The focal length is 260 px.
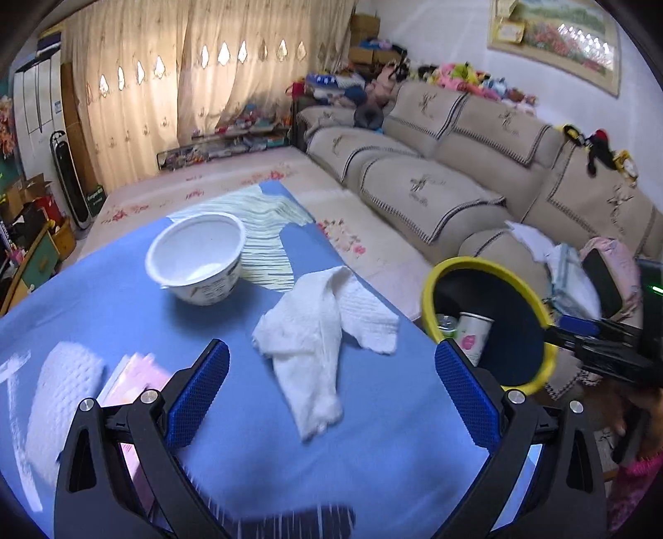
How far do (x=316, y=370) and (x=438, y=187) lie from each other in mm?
1066

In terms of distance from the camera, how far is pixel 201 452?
4.93 inches

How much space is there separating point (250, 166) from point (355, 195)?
0.888 metres

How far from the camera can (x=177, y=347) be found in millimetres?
181

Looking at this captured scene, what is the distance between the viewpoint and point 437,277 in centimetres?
33.1

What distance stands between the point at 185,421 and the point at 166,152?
2.587m

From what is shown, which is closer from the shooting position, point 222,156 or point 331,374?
point 331,374

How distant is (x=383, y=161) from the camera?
4.034 ft

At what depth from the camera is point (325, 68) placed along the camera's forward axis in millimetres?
2036

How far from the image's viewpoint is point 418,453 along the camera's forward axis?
0.138 metres

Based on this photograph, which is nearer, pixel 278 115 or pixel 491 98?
pixel 491 98

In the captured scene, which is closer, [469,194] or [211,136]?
[469,194]

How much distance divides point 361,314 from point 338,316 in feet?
0.091

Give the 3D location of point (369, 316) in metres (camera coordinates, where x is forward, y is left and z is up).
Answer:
(0.215, -0.035, -0.037)

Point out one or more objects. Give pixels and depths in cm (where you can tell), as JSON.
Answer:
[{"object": "crumpled white paper towel", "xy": [319, 343], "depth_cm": 17.6}, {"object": "bin", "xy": [514, 331], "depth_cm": 34.3}, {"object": "blue tablecloth", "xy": [124, 307], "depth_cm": 19.7}, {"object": "white ribbed roll", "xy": [62, 398]}, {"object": "pink box", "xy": [137, 373], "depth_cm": 12.4}, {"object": "white paper bowl", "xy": [197, 259], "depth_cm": 24.2}]

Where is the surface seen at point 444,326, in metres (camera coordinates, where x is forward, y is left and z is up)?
(0.389, -0.192, -0.089)

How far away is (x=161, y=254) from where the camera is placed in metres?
0.196

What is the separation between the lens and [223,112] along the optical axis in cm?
200.8
